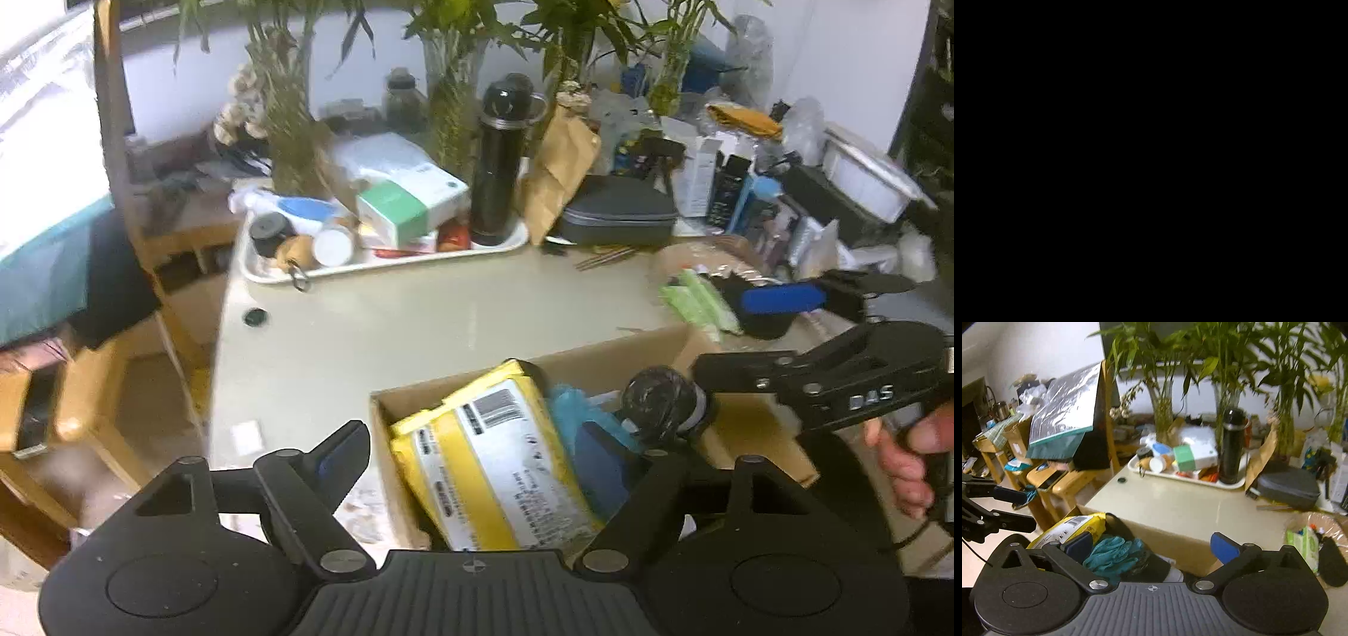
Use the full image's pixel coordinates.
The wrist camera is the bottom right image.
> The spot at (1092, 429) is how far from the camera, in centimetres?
The spot at (1092, 429) sits about 70.1 centimetres away.
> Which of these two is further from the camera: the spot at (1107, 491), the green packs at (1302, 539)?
The spot at (1107, 491) is deeper.
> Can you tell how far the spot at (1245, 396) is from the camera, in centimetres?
Roughly 86.6 centimetres from the viewpoint.
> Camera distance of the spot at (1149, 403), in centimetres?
Maybe 123.3 centimetres.
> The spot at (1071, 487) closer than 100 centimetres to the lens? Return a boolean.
True
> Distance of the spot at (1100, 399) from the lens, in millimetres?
Maybe 744 millimetres.
